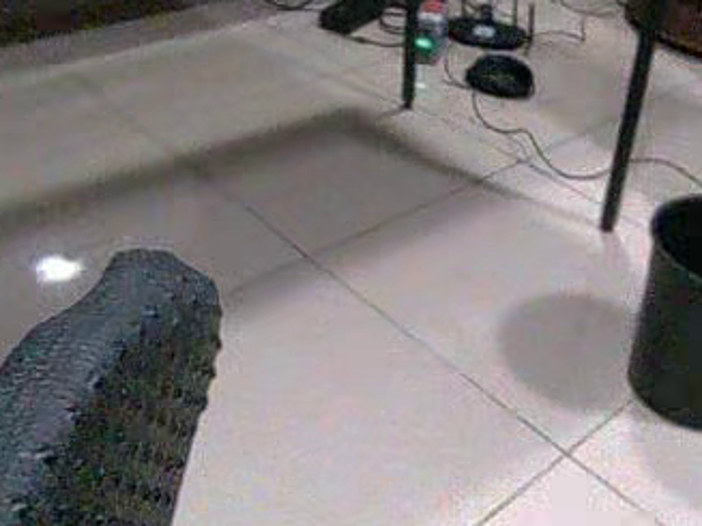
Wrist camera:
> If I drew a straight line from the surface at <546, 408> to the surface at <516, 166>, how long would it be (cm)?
64.7
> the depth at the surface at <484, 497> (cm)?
106.3
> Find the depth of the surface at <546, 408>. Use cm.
117.5
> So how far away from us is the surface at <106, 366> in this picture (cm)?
7.6
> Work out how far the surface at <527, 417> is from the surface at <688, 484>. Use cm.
22.0
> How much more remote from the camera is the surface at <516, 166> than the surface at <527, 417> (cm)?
52.6
